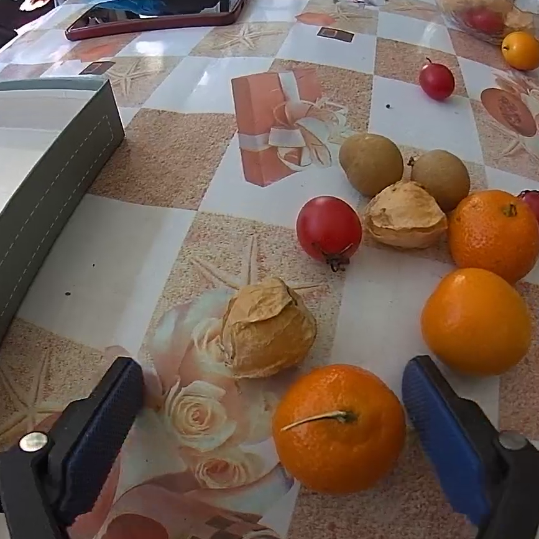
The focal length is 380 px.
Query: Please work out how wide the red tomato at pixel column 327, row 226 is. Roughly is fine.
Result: I'd estimate 1 inch.
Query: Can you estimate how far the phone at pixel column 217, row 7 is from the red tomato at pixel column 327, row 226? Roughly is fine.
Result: Estimated: 10 inches.
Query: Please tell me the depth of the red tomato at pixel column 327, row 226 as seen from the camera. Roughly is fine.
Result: 5 inches, roughly.
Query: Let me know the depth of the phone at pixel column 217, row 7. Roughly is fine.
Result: I'd estimate 10 inches.
